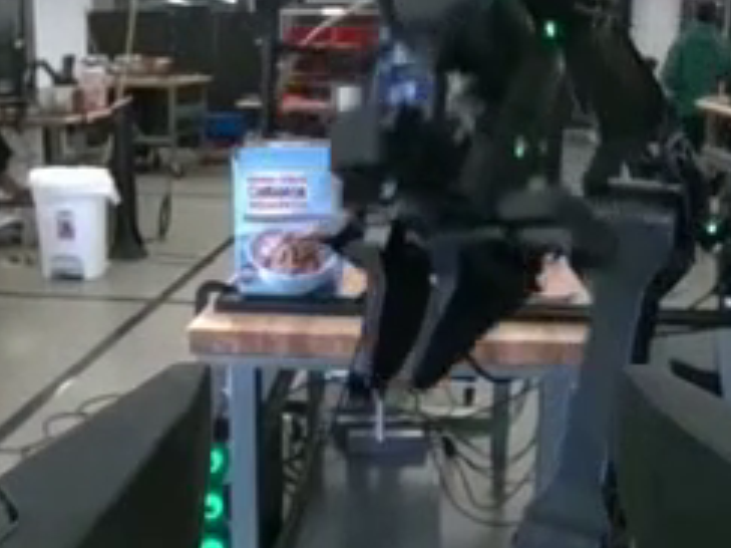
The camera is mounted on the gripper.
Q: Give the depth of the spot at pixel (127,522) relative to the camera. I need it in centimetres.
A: Roughly 7.5 cm.
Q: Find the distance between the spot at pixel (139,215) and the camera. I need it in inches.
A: 245.9 in, roughly.
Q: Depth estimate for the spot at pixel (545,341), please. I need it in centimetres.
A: Somewhere near 175.8 cm.
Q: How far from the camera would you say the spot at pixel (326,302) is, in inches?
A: Roughly 77.2 in.
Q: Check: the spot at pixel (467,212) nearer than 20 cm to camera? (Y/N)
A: N
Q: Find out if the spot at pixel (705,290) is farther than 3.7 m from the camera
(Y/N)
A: N
